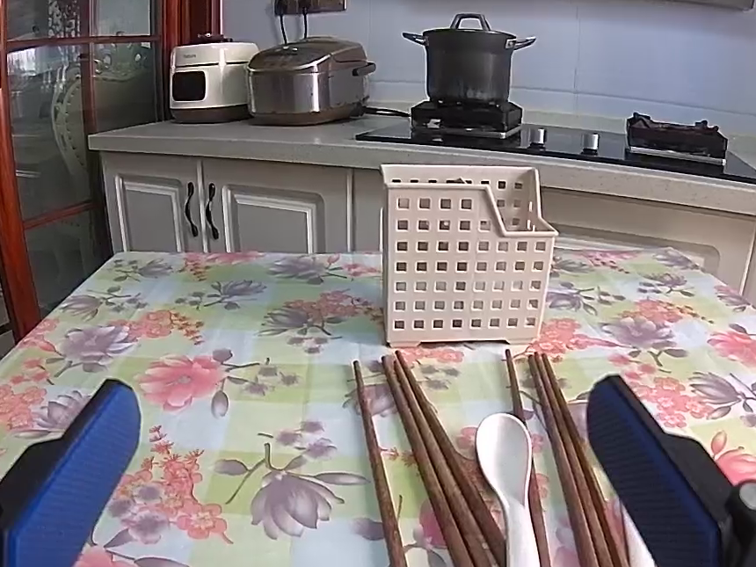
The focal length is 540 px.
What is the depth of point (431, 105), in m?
1.143
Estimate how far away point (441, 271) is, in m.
0.448
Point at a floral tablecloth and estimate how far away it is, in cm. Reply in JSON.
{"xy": [208, 445], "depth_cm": 33.7}
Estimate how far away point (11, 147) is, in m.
1.185
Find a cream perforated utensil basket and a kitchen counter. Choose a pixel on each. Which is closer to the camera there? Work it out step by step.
Cream perforated utensil basket: pixel (462, 259), depth ~ 44.4 cm
Kitchen counter: pixel (629, 173), depth ~ 78.8 cm
Compare the depths: 44.4 < 78.8
Answer: cream perforated utensil basket
